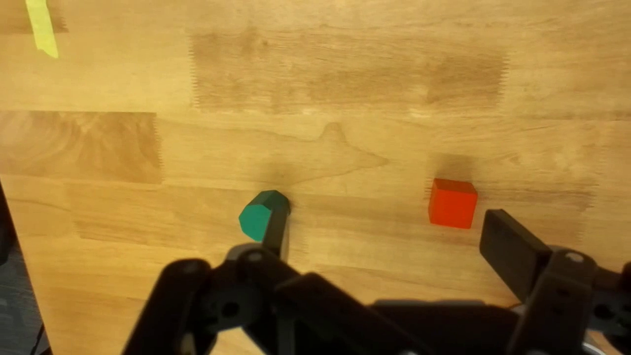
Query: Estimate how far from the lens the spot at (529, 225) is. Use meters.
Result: Roughly 0.318m.
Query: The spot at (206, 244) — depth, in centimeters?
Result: Roughly 40.1cm.
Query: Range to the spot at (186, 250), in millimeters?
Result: Roughly 409mm.
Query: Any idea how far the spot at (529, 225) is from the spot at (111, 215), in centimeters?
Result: Roughly 43.4cm.
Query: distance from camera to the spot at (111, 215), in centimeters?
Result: Roughly 41.7cm.
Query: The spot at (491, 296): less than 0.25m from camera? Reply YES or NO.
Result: NO.
